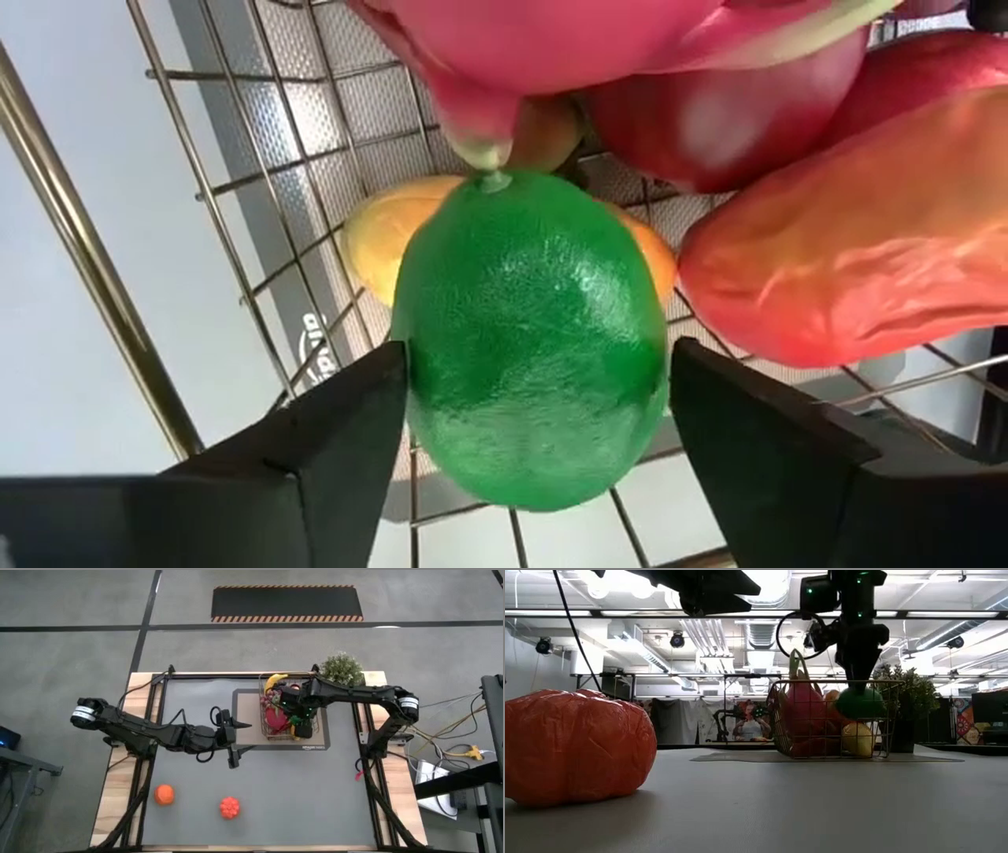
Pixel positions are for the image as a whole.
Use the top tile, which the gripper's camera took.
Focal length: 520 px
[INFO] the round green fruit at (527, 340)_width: 5.2 cm
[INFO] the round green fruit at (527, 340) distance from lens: 9.4 cm
